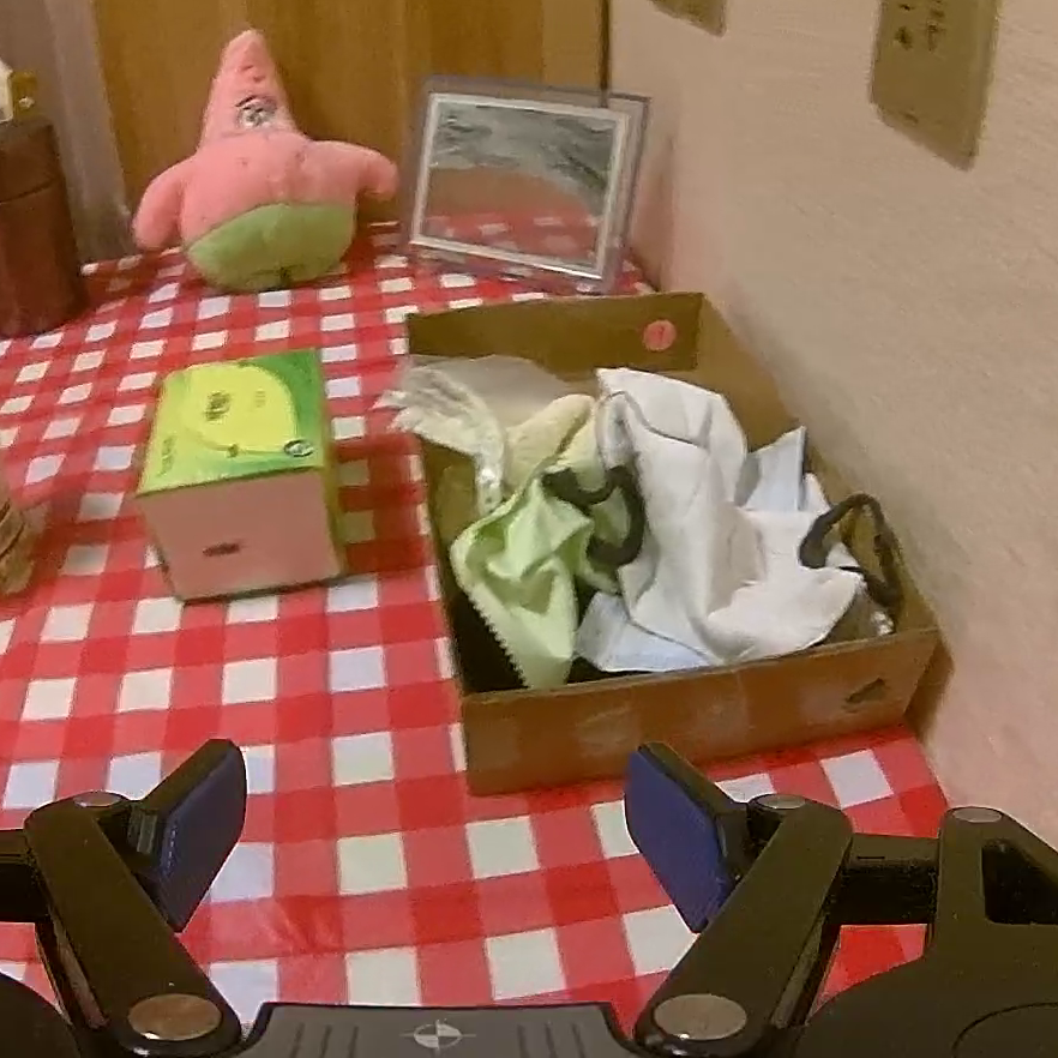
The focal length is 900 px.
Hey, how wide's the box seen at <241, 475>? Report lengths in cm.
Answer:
10.1 centimetres
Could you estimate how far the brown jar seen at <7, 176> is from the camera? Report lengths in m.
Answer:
Depth: 0.693 metres.
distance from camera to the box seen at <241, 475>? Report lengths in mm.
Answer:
Its depth is about 440 millimetres.
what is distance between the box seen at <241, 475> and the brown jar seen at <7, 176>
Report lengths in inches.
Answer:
Roughly 18.9 inches.
